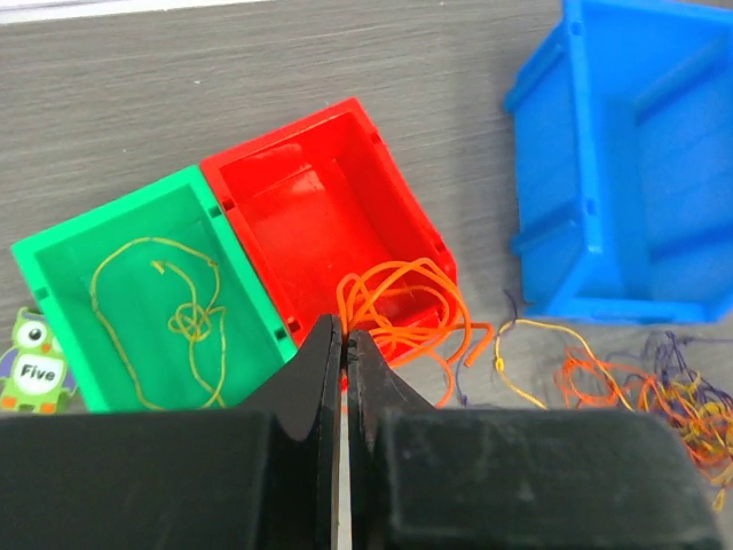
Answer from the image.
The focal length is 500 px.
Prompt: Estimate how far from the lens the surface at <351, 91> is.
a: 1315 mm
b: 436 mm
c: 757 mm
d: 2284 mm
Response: b

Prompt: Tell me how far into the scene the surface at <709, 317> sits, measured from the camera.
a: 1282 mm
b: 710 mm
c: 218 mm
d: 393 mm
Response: d

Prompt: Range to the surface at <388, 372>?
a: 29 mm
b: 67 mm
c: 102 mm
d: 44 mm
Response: c

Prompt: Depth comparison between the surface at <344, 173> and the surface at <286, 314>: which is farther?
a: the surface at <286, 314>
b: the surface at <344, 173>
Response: b

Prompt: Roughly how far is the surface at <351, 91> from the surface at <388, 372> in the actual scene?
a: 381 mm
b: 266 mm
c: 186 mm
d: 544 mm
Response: a

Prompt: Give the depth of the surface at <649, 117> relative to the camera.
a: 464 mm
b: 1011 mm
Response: a

